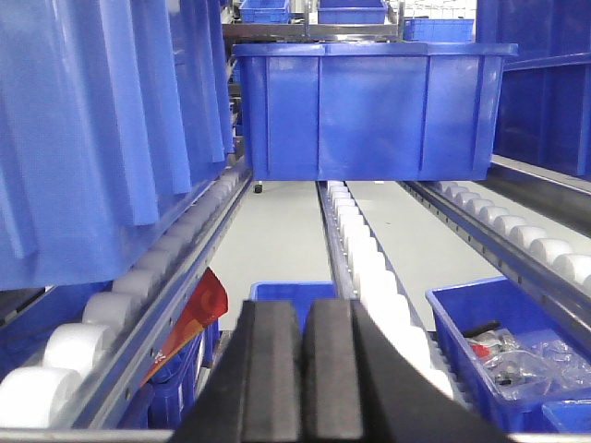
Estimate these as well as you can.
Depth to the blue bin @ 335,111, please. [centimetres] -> 59.4 cm or so.
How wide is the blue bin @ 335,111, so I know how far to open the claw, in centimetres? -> It's about 16.8 cm across.
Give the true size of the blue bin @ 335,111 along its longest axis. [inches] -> It's 12.7 in long.
